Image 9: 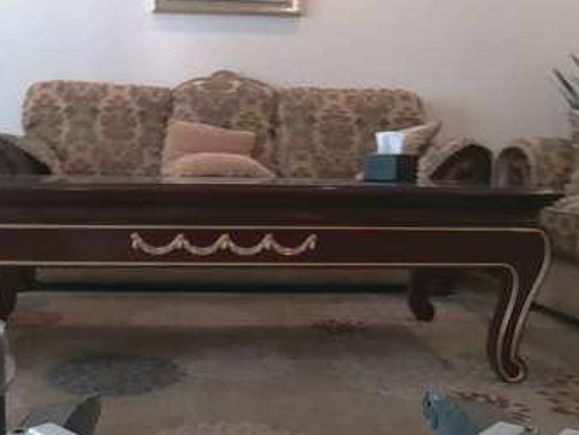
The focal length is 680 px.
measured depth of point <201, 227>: 1.66m
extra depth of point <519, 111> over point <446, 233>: 2.19m
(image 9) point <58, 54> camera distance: 3.60m
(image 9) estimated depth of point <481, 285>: 3.12m
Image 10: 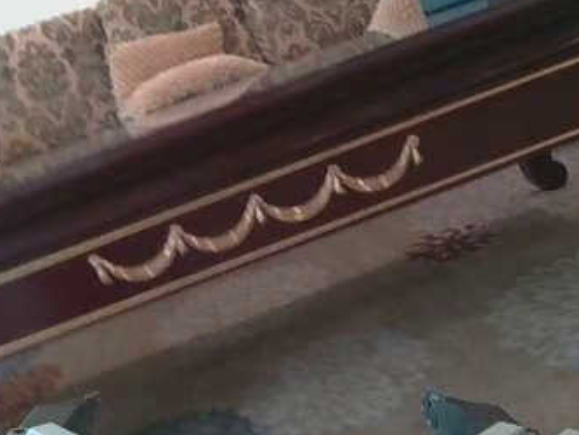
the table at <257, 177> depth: 0.87m
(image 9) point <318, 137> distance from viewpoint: 3.46m
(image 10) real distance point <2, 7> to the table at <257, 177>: 2.30m
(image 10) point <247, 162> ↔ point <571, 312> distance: 0.61m
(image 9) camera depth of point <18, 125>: 3.57m
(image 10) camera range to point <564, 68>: 0.93m
